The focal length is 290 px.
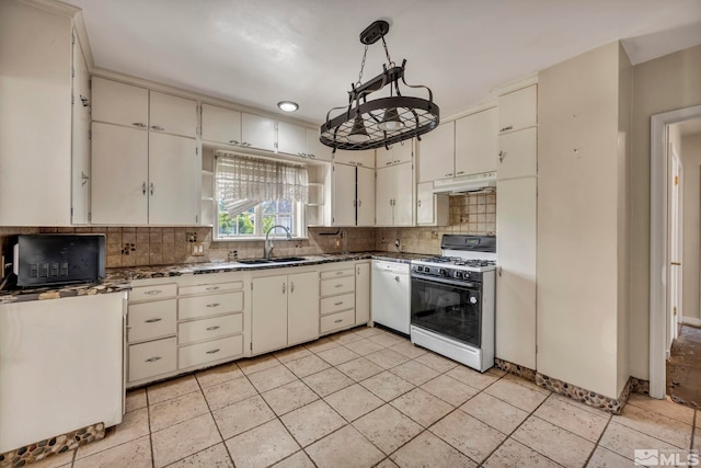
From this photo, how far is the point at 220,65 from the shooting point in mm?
2369

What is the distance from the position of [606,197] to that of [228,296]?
3184mm

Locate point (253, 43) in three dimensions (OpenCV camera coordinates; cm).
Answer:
(-69, -135, 208)

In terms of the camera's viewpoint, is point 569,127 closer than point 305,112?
Yes

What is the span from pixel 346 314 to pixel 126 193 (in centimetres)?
257

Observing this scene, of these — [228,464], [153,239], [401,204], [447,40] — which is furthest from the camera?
[401,204]

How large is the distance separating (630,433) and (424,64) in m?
2.93

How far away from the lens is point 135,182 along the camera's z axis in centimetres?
258

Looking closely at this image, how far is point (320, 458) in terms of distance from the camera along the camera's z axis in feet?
5.48

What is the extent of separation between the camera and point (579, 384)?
7.30 feet

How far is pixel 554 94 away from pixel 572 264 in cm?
136

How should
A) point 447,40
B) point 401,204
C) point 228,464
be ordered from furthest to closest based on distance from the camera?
point 401,204 → point 447,40 → point 228,464

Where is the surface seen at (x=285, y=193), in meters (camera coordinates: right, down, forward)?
(-0.82, -0.51, 3.70)

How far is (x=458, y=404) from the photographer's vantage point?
7.14ft

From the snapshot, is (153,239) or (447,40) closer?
(447,40)

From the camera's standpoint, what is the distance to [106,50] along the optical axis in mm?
2193

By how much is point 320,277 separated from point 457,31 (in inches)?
102

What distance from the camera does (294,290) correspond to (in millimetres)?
3188

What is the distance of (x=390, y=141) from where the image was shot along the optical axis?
1992mm

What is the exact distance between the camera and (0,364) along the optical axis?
1.59 metres

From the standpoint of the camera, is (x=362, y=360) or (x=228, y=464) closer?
(x=228, y=464)

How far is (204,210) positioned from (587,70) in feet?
11.9

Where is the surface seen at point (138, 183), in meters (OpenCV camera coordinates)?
(-1.87, -0.45, 2.60)
